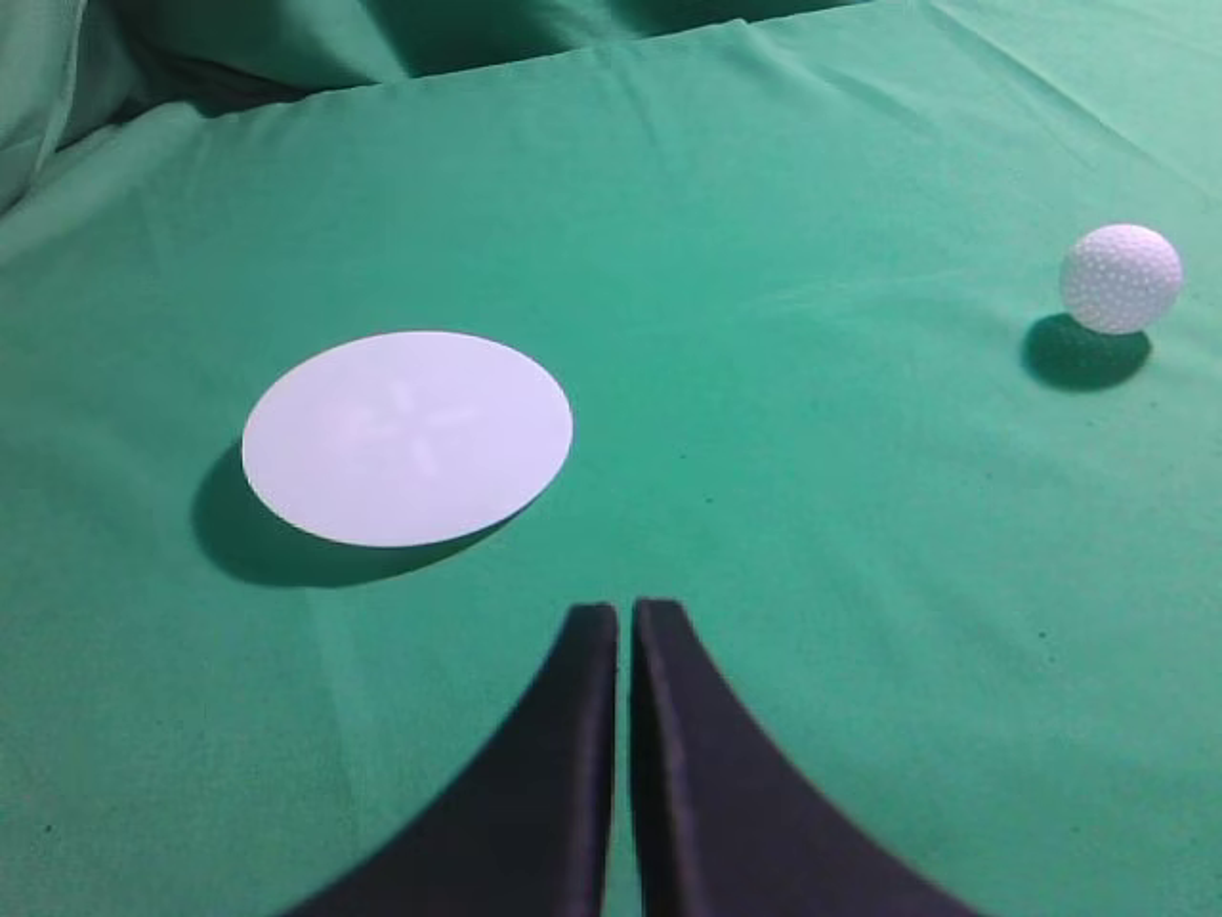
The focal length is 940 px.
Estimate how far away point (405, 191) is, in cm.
52.0
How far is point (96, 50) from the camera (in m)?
0.615
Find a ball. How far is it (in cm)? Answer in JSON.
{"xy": [1119, 279], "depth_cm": 33.1}
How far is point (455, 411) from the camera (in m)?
0.353
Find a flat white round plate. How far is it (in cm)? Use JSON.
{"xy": [405, 436], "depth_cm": 34.3}
